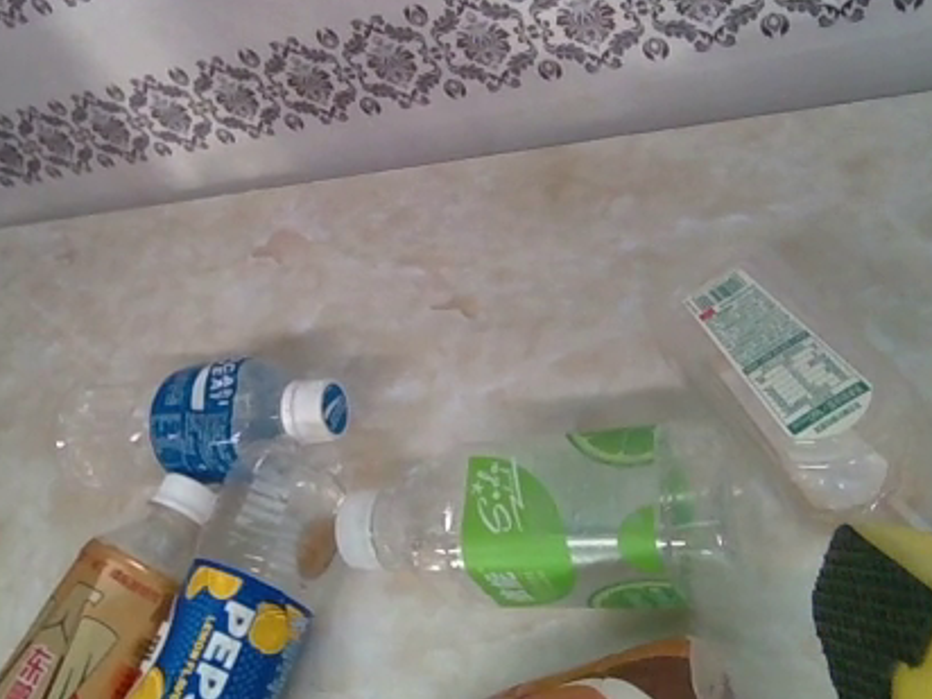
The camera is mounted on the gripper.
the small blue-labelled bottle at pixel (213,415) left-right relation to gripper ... left
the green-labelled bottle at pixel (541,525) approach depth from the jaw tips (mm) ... 169
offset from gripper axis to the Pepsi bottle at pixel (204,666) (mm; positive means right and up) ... [-69, -226]
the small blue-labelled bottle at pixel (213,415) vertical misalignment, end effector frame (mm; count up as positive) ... -193
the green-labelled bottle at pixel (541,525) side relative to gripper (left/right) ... right
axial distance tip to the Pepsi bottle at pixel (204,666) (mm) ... 166
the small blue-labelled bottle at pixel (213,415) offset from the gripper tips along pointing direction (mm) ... 279
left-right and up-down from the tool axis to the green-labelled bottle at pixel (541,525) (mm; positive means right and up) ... [56, -158]
